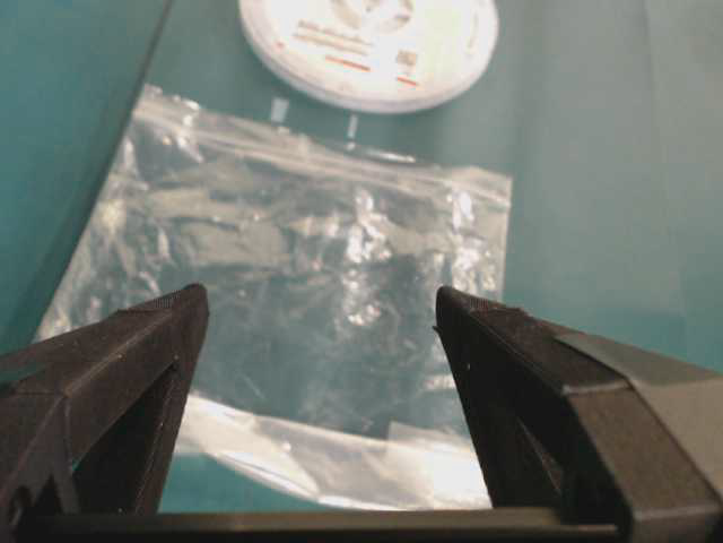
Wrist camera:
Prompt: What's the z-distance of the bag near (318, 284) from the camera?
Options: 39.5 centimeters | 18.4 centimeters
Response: 39.5 centimeters

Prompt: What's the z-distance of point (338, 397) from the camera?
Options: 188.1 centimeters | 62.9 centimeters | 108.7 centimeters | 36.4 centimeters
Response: 36.4 centimeters

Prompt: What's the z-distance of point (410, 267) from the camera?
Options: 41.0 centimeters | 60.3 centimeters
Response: 41.0 centimeters

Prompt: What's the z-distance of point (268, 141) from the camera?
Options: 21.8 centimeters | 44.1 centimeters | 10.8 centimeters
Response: 44.1 centimeters

